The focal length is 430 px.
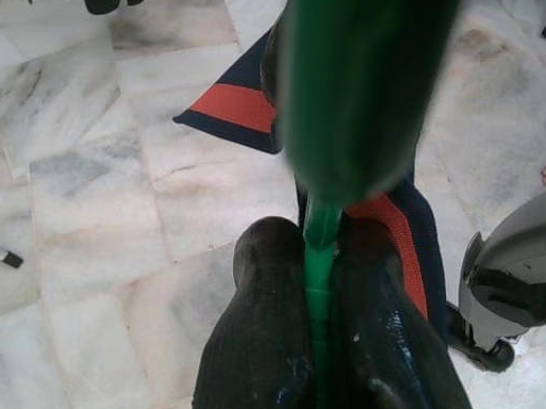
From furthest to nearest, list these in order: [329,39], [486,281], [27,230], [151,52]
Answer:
[151,52] → [27,230] → [486,281] → [329,39]

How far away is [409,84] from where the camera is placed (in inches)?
3.49

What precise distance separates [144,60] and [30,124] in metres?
0.31

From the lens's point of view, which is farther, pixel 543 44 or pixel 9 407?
pixel 543 44

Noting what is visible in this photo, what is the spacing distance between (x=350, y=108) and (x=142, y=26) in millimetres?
1179

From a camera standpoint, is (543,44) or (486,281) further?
(543,44)

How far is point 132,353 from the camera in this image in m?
0.80

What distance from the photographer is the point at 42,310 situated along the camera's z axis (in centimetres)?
85.0

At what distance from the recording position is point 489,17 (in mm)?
1067

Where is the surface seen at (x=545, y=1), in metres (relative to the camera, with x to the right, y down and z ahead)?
(0.683, -0.508, 1.074)

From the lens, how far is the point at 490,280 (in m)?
0.41

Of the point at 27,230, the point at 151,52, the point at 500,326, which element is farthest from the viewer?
the point at 151,52

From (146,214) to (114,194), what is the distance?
93mm

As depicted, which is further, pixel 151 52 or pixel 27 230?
pixel 151 52

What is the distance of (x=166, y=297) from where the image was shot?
837 mm

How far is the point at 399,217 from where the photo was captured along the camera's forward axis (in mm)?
105

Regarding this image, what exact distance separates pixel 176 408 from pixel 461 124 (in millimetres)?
828

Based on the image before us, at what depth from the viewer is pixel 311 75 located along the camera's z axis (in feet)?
0.29

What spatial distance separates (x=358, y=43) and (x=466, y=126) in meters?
0.97

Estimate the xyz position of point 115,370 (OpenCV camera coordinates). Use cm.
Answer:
(-29.3, 31.0, 78.9)

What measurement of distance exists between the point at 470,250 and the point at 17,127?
103.7 cm

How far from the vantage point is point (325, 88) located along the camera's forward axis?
88 mm

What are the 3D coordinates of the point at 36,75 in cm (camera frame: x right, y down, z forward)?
(-59.8, -32.7, 109.5)
